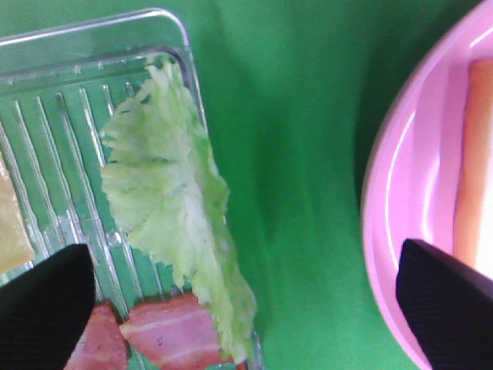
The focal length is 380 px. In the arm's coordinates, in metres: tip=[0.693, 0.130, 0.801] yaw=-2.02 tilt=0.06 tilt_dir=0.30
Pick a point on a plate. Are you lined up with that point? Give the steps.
Plate: at (411, 177)
Where the gripper would land: (248, 188)
Offset right in the picture: about 0.075 m
Offset up in the picture: about 0.011 m
Picture right, in the arm's axes = (cos(yaw), sin(yaw)) = (cos(-2.02), sin(-2.02)) = (-0.434, -0.901)
Picture up, in the arm's axes = (-sin(yaw), cos(yaw)) = (0.901, -0.434)
Move = offset right * picture right + offset up * picture up = 0.075 * (-0.434, -0.901) + 0.011 * (0.901, -0.434) = (-0.023, -0.072) m
Goal = tip + move = (0.693, 0.130) + (-0.023, -0.072) = (0.670, 0.058) m
Distance to move = sqrt((-0.023)^2 + (-0.072)^2) = 0.076 m
Lined up (within 0.02 m)? 0.076 >= 0.02, so no
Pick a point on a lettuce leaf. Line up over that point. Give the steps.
Lettuce leaf: at (166, 192)
Where the gripper would land: (248, 188)
Offset right in the picture: about -0.037 m
Offset up in the picture: about 0.002 m
Picture right, in the arm's axes = (cos(yaw), sin(yaw)) = (cos(-2.02), sin(-2.02)) = (-0.434, -0.901)
Picture up, in the arm's axes = (-sin(yaw), cos(yaw)) = (0.901, -0.434)
Move = offset right * picture right + offset up * picture up = -0.037 * (-0.434, -0.901) + 0.002 * (0.901, -0.434) = (0.018, 0.032) m
Goal = tip + move = (0.693, 0.130) + (0.018, 0.032) = (0.711, 0.162) m
Distance to move = sqrt(0.018^2 + 0.032^2) = 0.037 m
Lined up before moving (within 0.02 m)? 0.037 >= 0.02, so no
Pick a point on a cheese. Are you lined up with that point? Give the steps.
Cheese: at (16, 250)
Where the gripper would land: (248, 188)
Offset right in the picture: about -0.115 m
Offset up in the picture: about -0.034 m
Picture right, in the arm's axes = (cos(yaw), sin(yaw)) = (cos(-2.02), sin(-2.02)) = (-0.434, -0.901)
Picture up, in the arm's axes = (-sin(yaw), cos(yaw)) = (0.901, -0.434)
Move = offset right * picture right + offset up * picture up = -0.115 * (-0.434, -0.901) + (-0.034) * (0.901, -0.434) = (0.019, 0.118) m
Goal = tip + move = (0.693, 0.130) + (0.019, 0.118) = (0.712, 0.248) m
Distance to move = sqrt(0.019^2 + 0.118^2) = 0.120 m
Lined up (within 0.02 m)? 0.120 >= 0.02, so no
